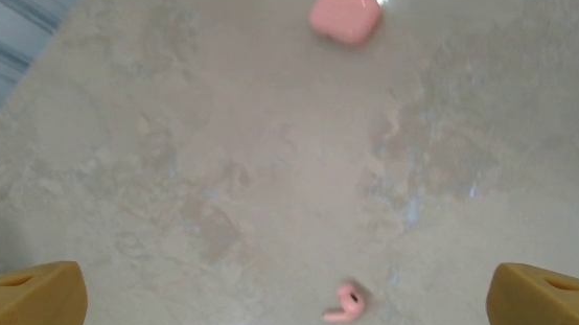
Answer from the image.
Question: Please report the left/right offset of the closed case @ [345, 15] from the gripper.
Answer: Looks like 4.8 centimetres to the right.

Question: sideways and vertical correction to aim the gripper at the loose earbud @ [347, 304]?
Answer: It needs 4.1 centimetres to the right and 15.3 centimetres down.

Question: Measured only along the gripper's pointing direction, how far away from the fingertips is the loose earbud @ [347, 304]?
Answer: About 12.5 centimetres.

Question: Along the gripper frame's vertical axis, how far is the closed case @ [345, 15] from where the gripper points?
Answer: Around 0.6 centimetres up, I think.

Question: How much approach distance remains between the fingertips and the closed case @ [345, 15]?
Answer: Still 28.6 centimetres.

